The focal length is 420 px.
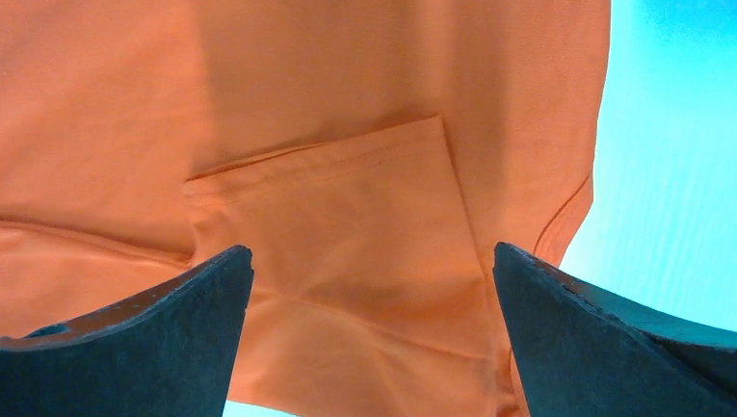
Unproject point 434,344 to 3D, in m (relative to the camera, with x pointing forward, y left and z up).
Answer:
(0.250, -0.040, -0.082)

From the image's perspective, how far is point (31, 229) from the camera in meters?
0.277

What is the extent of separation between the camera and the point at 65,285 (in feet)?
0.939

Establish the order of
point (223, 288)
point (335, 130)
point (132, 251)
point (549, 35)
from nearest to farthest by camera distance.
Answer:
point (223, 288)
point (549, 35)
point (335, 130)
point (132, 251)

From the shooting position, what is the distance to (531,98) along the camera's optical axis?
0.664ft

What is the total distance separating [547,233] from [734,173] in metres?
0.090

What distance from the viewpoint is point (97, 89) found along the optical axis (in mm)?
241

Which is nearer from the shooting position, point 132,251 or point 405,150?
point 405,150

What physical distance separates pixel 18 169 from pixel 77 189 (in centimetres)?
4.2

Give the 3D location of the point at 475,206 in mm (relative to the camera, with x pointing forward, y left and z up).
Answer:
(222, -58, 1)

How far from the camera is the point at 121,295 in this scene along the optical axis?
280mm

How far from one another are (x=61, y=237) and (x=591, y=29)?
33.6 centimetres

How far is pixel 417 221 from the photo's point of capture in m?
0.230

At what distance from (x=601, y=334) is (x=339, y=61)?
17.8 centimetres

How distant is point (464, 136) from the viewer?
0.699ft

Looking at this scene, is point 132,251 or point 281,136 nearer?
point 281,136

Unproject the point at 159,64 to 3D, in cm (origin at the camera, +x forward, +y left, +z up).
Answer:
(23.1, 11.7, 8.1)

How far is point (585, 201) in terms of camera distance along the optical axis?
0.695 ft

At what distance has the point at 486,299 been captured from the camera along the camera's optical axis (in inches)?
9.28

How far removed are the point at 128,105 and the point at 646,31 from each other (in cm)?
27.5

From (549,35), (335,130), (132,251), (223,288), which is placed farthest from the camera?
(132,251)

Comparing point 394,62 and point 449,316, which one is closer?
point 394,62
